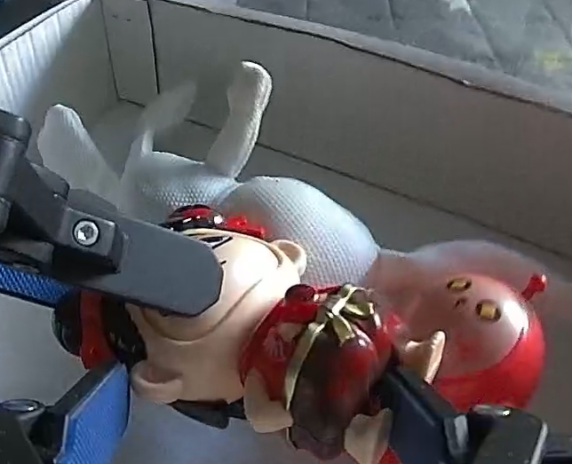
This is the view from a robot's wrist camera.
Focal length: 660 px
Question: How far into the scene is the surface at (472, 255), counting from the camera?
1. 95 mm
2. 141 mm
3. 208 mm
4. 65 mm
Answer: 3

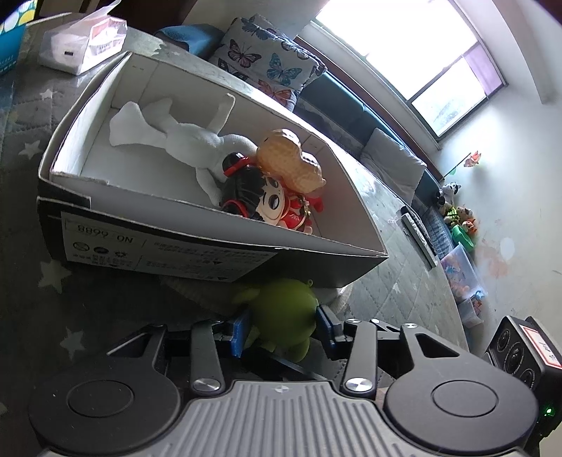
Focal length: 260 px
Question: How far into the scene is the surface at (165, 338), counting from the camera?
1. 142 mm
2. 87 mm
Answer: 2

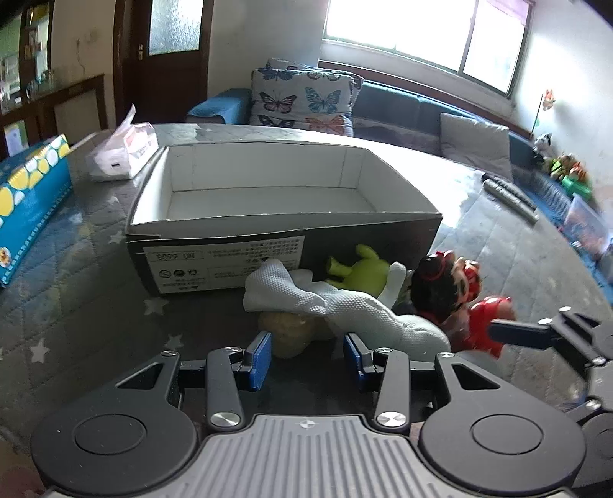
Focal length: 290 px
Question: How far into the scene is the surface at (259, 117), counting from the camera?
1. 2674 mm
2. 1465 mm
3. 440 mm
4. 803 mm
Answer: 2

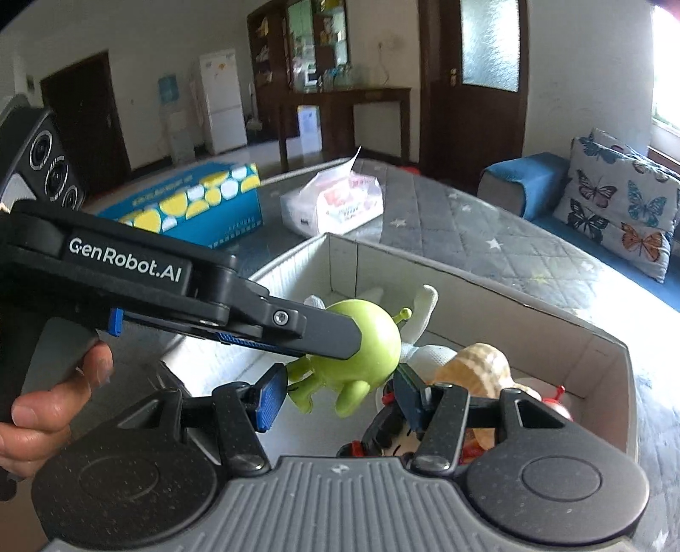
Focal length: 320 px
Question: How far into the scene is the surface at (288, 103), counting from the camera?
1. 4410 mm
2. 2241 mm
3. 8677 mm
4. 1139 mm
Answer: 2

